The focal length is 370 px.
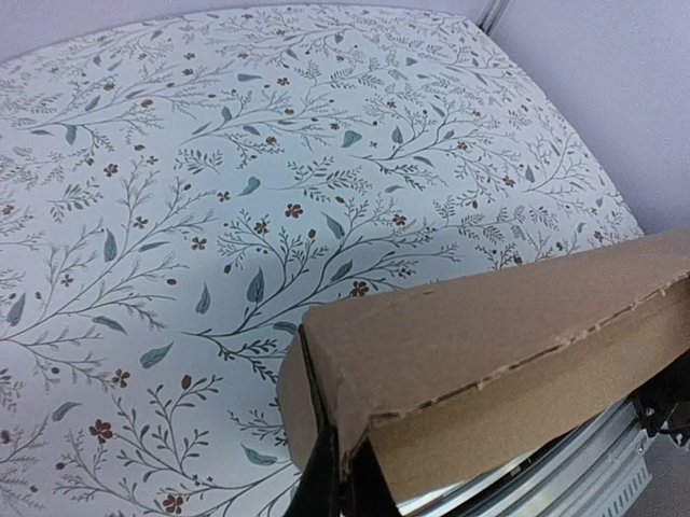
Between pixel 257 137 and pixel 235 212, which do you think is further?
pixel 257 137

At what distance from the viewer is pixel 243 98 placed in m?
0.401

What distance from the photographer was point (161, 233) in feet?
0.993

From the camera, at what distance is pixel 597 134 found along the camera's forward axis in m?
0.556

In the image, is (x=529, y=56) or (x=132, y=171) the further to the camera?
(x=529, y=56)

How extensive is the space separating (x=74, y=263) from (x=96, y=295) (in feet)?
0.138

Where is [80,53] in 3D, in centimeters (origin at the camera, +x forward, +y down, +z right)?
(39.6, -29.8, -38.9)

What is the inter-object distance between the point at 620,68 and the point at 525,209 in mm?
389

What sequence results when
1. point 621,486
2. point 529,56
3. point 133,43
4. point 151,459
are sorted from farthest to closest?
point 529,56 > point 133,43 > point 621,486 > point 151,459

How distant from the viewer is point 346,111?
0.425 m

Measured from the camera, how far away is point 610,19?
446 millimetres

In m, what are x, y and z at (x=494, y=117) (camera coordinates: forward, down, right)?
(0.494, -0.203, 0.228)

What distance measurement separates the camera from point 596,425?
0.979 ft

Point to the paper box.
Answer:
(496, 345)

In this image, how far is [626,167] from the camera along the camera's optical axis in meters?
0.515

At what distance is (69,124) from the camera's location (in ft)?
1.101

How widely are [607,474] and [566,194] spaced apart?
0.370 meters

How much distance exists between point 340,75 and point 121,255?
13.91 inches
